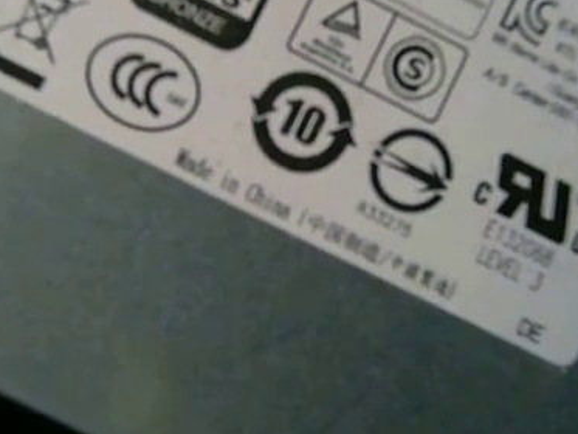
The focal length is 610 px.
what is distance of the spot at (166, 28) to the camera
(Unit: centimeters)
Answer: 4.1cm
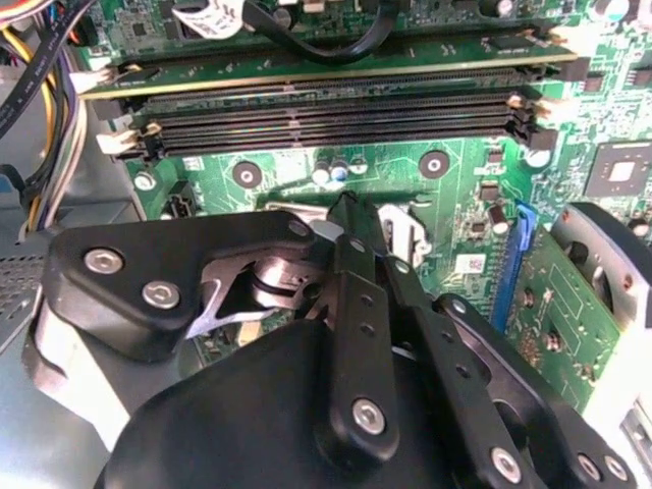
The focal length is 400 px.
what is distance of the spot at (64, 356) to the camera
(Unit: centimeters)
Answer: 7.2cm
